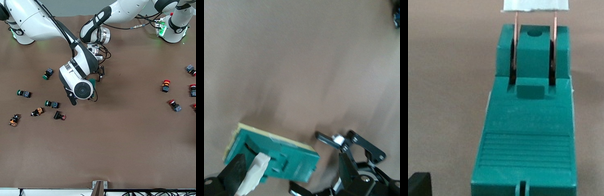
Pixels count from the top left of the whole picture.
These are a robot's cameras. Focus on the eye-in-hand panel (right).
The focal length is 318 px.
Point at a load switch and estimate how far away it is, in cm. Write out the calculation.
Position in the image: (527, 127)
Edges: (484, 124), (574, 124)
Size in pixels = 574 − 484 = 90 px
Real size ≈ 4.2 cm
Distance = focal length × real size ÷ size in pixels = 318 × 4.2 ÷ 90 = 14.8 cm
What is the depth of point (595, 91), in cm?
21.9
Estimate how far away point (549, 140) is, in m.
0.142
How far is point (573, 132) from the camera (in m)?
0.146
